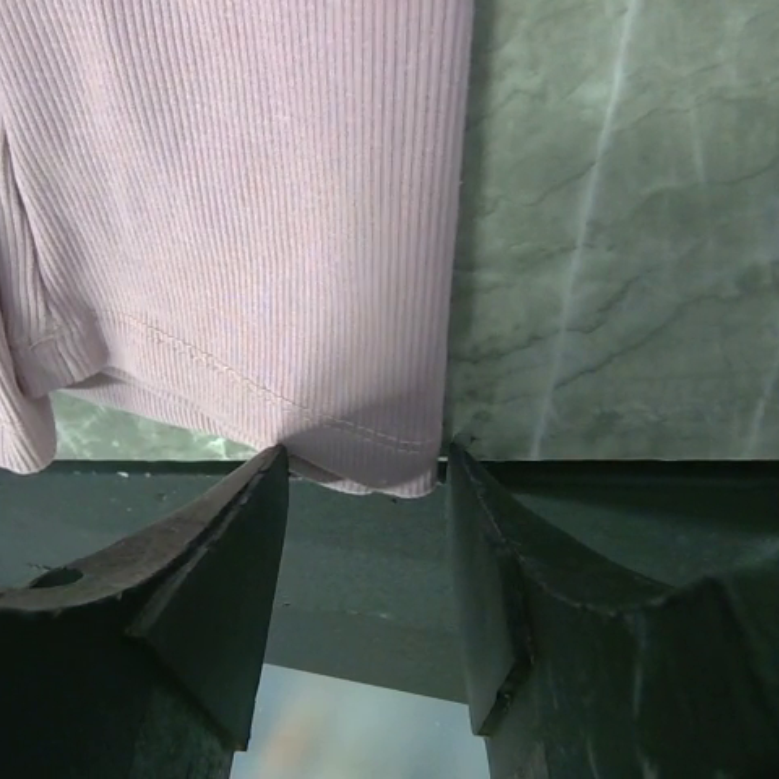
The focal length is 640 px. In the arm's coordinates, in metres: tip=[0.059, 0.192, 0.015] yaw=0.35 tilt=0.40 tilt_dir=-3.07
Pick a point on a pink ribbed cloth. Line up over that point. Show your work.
Pink ribbed cloth: at (174, 211)
Spot straight below the gripper: (365, 465)
Offset right in the picture ≈ -0.038 m
Offset up in the picture ≈ 0.056 m
Picture right, in the arm's axes = (cos(yaw), sin(yaw)) = (cos(0.35), sin(0.35)) = (0.939, 0.343)
Picture up, in the arm's axes = (-sin(yaw), cos(yaw)) = (-0.343, 0.939)
Move = offset right × picture right + offset up × picture up = -0.038 × (0.939, 0.343) + 0.056 × (-0.343, 0.939) = (-0.055, 0.040) m
Target = tip + move = (0.059, 0.192) + (-0.055, 0.040) = (0.004, 0.232) m
Length of the move = √((-0.055)² + 0.040²) = 0.068 m
Lined up before the move (within 0.02 m)? 0.068 ≥ 0.02, so no
